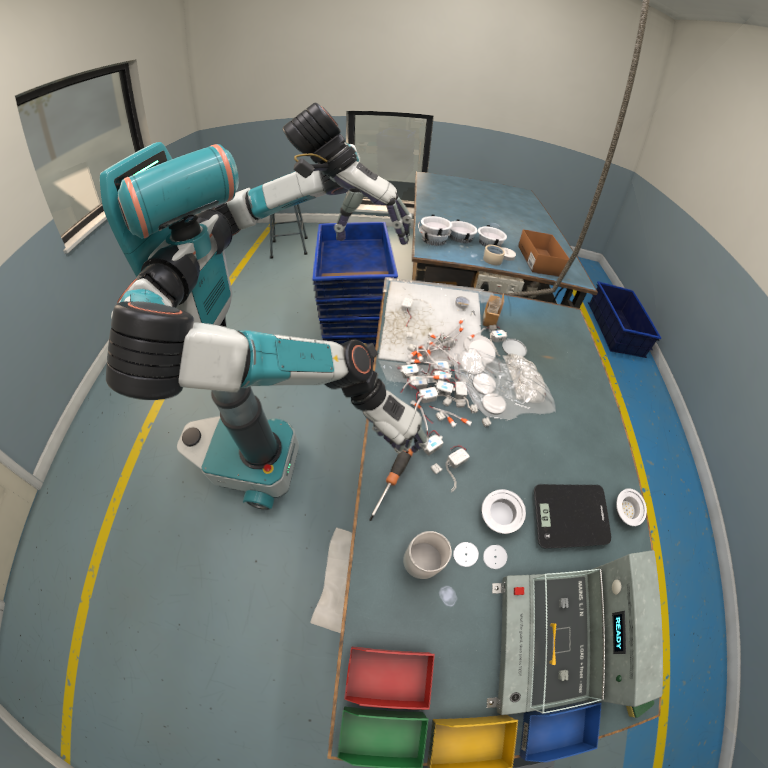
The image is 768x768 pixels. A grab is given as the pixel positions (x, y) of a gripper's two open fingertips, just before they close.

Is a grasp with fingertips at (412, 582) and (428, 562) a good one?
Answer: Yes

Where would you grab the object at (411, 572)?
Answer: [[412, 544], [417, 580]]

